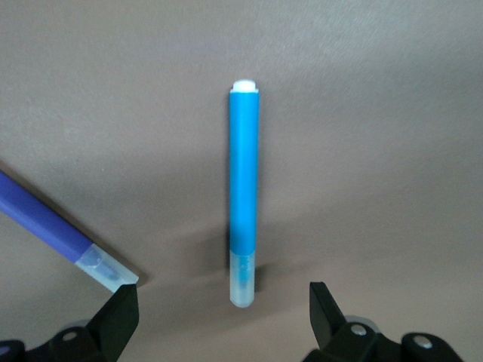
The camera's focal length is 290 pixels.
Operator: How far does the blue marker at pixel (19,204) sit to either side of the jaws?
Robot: left by 11.2 cm
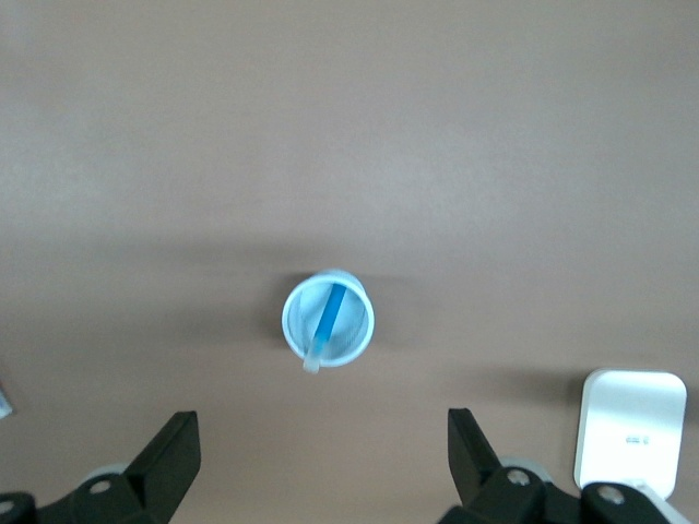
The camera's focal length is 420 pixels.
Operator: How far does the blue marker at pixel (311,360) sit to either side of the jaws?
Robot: left by 2.6 cm
